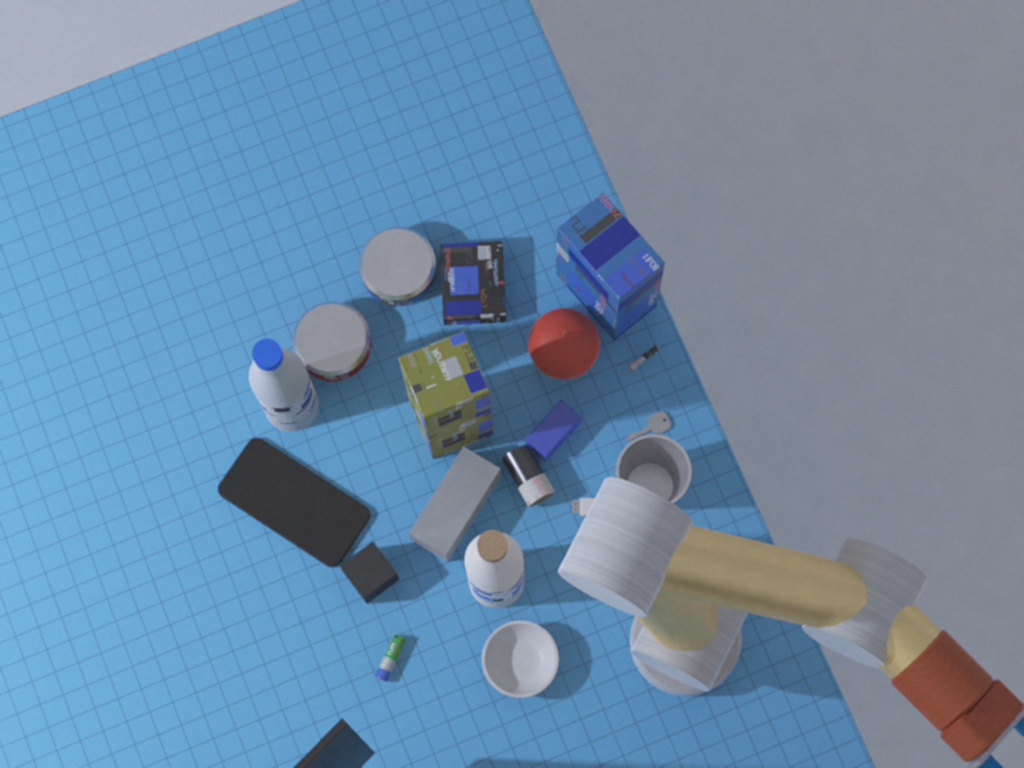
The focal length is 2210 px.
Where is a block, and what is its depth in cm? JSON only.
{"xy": [369, 572], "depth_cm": 235.2}
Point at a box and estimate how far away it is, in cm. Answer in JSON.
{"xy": [448, 394], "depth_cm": 223.2}
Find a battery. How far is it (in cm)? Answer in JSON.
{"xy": [390, 658], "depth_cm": 236.0}
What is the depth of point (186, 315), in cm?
246.9
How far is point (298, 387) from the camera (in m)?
2.298
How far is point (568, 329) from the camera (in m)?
2.385
